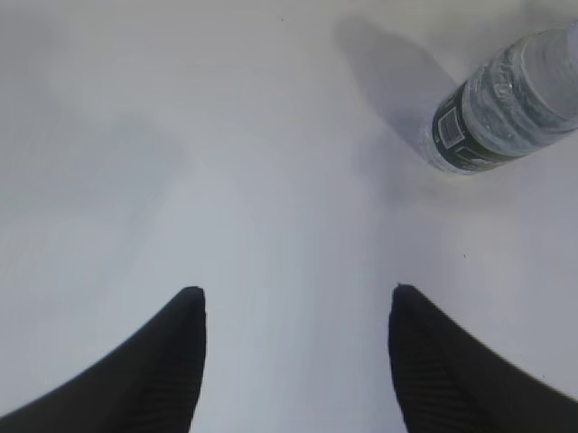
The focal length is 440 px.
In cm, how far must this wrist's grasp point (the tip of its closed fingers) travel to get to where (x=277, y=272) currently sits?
20.9

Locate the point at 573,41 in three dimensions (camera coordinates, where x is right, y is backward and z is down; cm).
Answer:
(11.8, -18.6, -6.7)

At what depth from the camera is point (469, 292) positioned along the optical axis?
12.99 inches

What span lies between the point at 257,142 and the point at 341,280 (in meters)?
0.121

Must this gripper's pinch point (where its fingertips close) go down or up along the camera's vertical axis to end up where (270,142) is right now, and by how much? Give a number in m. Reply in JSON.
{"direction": "up", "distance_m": 0.077}

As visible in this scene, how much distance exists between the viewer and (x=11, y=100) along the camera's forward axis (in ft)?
1.108

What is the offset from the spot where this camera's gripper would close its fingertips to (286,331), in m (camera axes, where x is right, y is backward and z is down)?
(-0.004, -0.203, 0.062)

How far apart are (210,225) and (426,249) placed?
0.162 metres

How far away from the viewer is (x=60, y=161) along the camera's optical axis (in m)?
0.334

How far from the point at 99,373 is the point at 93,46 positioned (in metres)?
0.327

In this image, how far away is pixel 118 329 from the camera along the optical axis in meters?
0.321

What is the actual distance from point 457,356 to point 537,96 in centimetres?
17.8

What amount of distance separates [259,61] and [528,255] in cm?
25.1

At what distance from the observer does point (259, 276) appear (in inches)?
12.90

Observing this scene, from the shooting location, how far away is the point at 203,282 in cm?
32.6

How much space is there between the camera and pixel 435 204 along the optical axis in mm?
337

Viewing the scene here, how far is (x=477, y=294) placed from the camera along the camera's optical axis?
1.083 feet

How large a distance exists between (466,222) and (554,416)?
0.288 m

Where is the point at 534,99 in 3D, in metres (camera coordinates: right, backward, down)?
(0.119, -0.218, -0.050)

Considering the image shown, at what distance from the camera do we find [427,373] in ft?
0.301

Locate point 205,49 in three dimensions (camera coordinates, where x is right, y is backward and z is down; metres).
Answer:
(-0.065, -0.346, -0.119)

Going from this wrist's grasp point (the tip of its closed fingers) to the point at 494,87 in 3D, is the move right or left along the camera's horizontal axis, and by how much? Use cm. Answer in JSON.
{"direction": "right", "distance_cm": 10.5}
